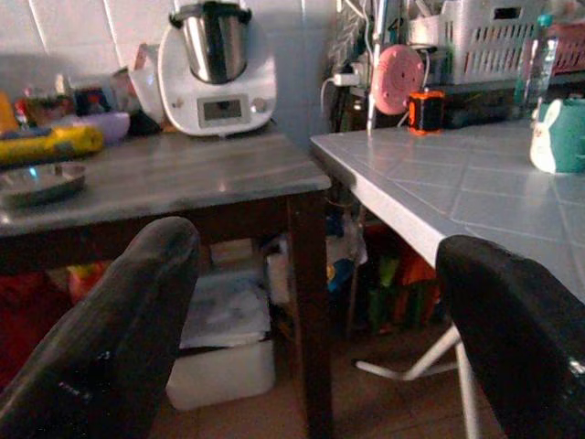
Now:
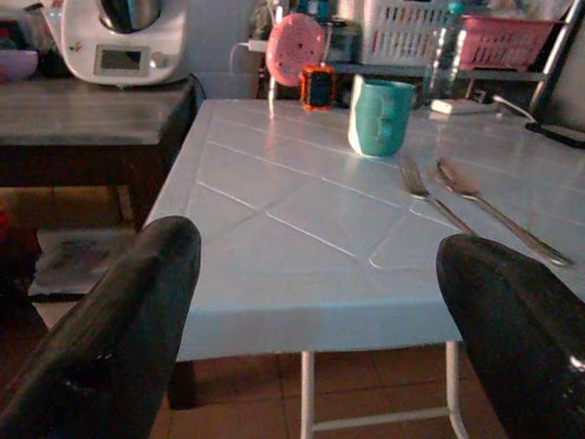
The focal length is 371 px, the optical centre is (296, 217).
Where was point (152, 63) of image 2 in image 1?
[253, 109]
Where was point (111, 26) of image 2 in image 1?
[206, 80]
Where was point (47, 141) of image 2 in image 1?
[228, 199]
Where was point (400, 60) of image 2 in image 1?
[490, 76]
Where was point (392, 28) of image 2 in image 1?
[482, 47]
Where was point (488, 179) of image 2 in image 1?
out of view
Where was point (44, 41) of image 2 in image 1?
[129, 102]
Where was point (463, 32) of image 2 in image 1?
[553, 41]
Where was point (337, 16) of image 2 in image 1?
[412, 42]
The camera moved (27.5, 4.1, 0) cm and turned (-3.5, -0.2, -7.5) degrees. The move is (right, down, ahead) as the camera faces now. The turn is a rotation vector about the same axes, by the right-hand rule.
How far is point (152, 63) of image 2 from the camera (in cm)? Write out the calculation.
Match in image 1: (253, 109)
Lens distortion: small
Corrected for the turn = (253, 109) rotated by (3.5, 0.2, 7.5) degrees = (270, 79)
Disparity in x = 270 − 152 = 118 px
Pixels from centre = 270 − 296 = -26 px
Depth = (focal length × move right − pixels from centre × move ahead) ÷ disparity = (371 × 27.5 − (-26) × 0) ÷ 118 = (10202.5 − 0) ÷ 118 = 10202.5 ÷ 118 = 86.5 cm
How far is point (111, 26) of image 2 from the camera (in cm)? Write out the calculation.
Match in image 1: (206, 80)
Lens distortion: small
Corrected for the turn = (206, 80) rotated by (3.5, 0.2, 7.5) degrees = (226, 43)
Disparity in x = 226 − 111 = 115 px
Pixels from centre = 226 − 296 = -70 px
Depth = (focal length × move right − pixels from centre × move ahead) ÷ disparity = (371 × 27.5 − (-70) × 0) ÷ 115 = (10202.5 − 0) ÷ 115 = 10202.5 ÷ 115 = 88.7 cm
